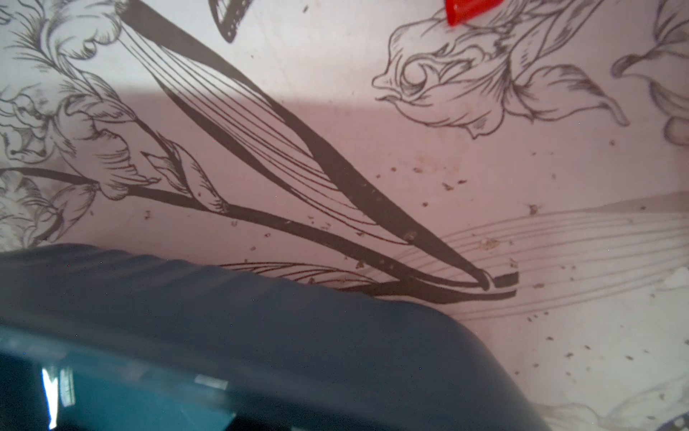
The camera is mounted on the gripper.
1. The surface at [411, 229] from the surface at [444, 229], distance? I need it in millimetres.
12
2. How far into the scene is the surface at [360, 184], counting from the camera? I need it in millimetres.
97
3. distance from camera to the surface at [93, 124]? I need it in millimetres.
112
4. Depth estimate for the surface at [423, 176], please. I need it in millimetres.
93
5. Based on this photo, what's the distance between the surface at [97, 154] and the surface at [360, 184]? I need it in millimetres.
124
